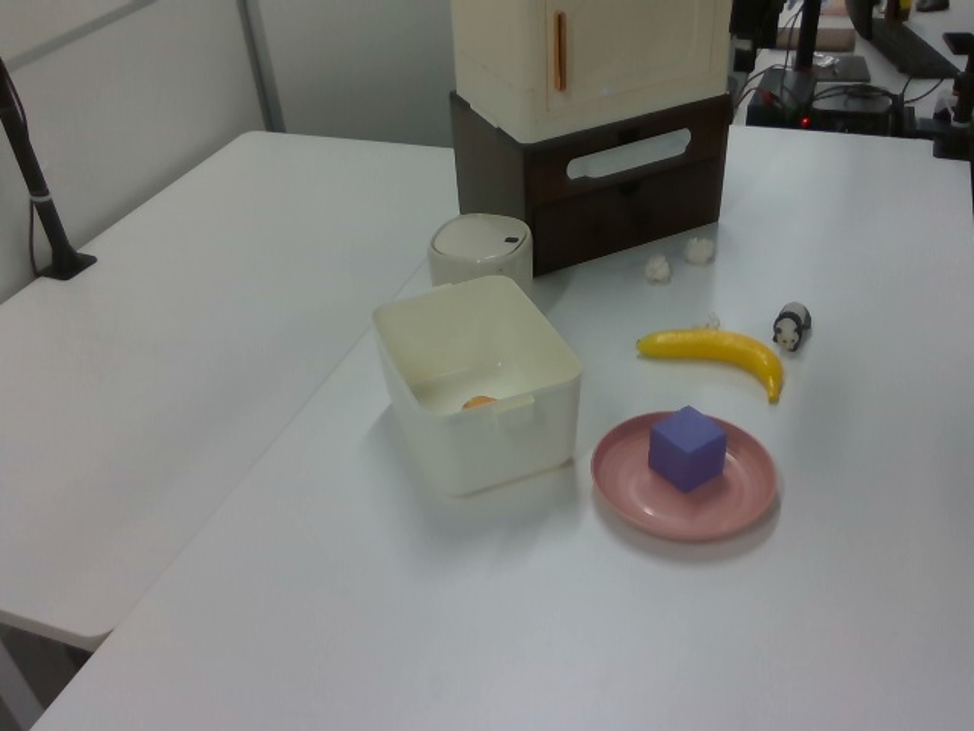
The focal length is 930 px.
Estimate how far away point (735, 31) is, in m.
0.957
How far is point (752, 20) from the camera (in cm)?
94.4
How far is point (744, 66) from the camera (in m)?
0.989
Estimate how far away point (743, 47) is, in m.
0.981
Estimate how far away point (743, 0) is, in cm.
94.1
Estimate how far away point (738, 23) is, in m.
0.959
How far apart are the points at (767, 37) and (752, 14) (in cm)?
12.8
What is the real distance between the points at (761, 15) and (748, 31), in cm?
3.1
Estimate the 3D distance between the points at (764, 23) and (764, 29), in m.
0.007
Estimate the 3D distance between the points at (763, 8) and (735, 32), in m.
0.041
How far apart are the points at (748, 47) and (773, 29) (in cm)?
10.0
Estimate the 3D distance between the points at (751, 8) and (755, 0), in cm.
0.8
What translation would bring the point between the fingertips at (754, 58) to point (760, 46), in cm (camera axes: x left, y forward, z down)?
-1.6, 3.3, -2.5
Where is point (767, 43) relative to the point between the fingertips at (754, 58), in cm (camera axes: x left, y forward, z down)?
-2.3, 2.7, -2.6
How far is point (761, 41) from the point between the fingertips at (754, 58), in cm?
4.4
